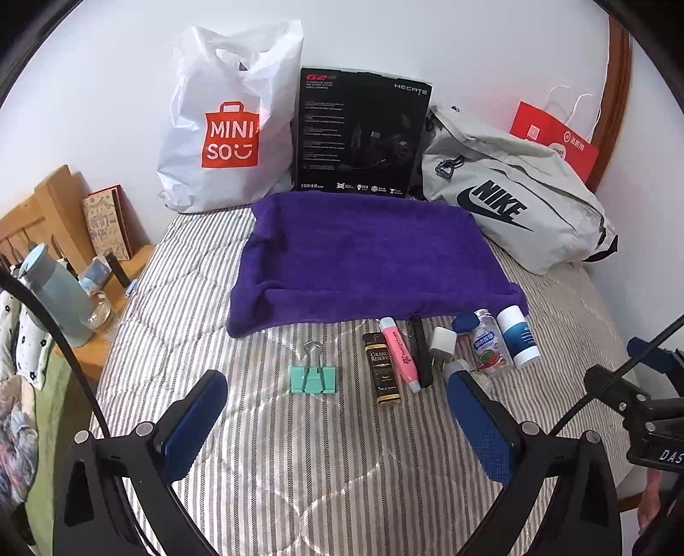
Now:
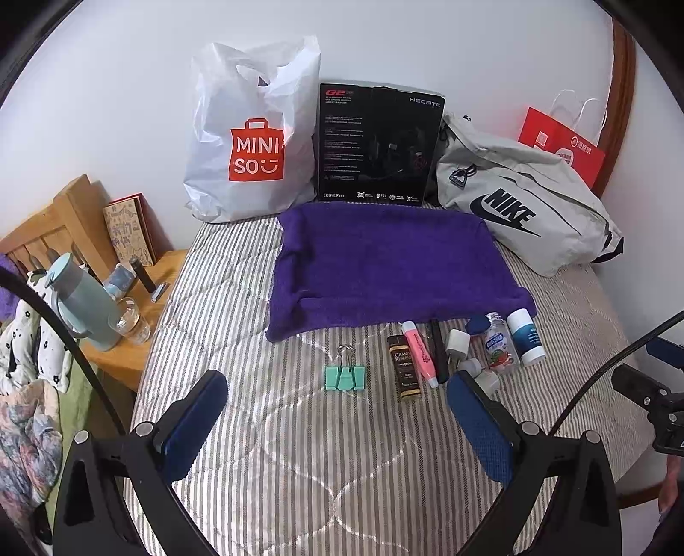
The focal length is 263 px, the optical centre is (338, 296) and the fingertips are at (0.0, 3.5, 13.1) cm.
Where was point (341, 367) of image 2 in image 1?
[308, 367]
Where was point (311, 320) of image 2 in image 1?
[278, 315]
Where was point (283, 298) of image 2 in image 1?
[247, 289]
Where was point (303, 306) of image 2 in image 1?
[270, 299]
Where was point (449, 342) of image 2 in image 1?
[433, 341]
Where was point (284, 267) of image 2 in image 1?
[251, 256]
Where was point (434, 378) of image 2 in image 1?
[416, 381]
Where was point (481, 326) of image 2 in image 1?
[468, 325]
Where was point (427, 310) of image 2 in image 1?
[410, 306]
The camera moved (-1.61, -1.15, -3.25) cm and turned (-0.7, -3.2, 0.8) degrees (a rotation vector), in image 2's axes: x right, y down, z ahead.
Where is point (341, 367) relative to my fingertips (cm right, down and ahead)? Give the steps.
Same point in image 1: (308, 367)
Lens distortion: small
Without the rotation = (308, 367) rotated by (0.7, 3.2, -0.8) degrees = (324, 364)
Disparity in x = 324 − 341 = -17 px
Pixels from centre = 324 − 338 = -14 px
Depth = (focal length × move right − pixels from centre × move ahead) / disparity = (263 × (-1.61) − (-14) × (-3.25)) / (-17) = (-423.43 − 45.5) / (-17) = -468.93 / (-17) = 27.6 cm
Right of the camera = (x − centre x) × depth / focal length = (341 − 338) × 27.6 / 263 = 0.3 cm
Down from the camera = (y − centre y) × depth / focal length = (367 − 296) × 27.6 / 263 = 7.5 cm
Offset = (right, down, depth) − fingertips = (0.3, 7.5, 27.6) − (0.0, 3.5, 13.1) = (0.3, 4.0, 14.5) cm
Between the fingers? no
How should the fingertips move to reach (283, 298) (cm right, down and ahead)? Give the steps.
Same point in image 1: (247, 289)
Lens distortion: too large to triangulate
Depth ≈ 28.6 cm
Right of the camera = (x − centre x) × depth / focal length = (283 − 338) × 28.6 / 263 = -6.0 cm
Down from the camera = (y − centre y) × depth / focal length = (298 − 296) × 28.6 / 263 = 0.2 cm
Offset = (right, down, depth) − fingertips = (-6.0, 0.2, 28.6) − (0.0, 3.5, 13.1) = (-6.0, -3.3, 15.5) cm
Between the fingers? no
